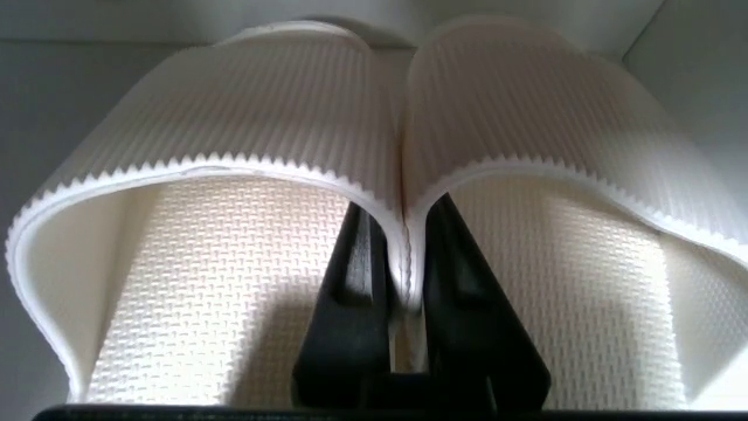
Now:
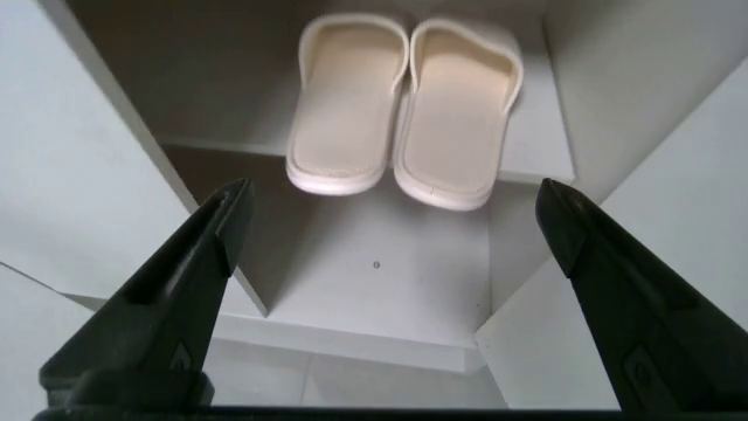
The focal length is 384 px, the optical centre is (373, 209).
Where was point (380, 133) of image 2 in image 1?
out of view
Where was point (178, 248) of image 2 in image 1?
on the gripper
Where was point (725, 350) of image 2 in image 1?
on the gripper
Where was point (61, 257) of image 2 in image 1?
out of view
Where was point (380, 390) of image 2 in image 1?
out of view
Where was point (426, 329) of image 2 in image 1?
out of view
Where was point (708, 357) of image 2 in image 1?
on the gripper
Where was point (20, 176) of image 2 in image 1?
out of view
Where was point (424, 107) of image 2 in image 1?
out of view
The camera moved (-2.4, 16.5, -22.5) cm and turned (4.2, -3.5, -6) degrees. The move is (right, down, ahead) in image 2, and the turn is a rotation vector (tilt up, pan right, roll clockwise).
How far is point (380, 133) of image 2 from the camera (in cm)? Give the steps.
In image 1: out of view, so can't triangulate
Depth ~ 31.1 cm
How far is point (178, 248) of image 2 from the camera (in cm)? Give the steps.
In image 1: it moves with the camera, so can't triangulate
Depth ~ 9.5 cm
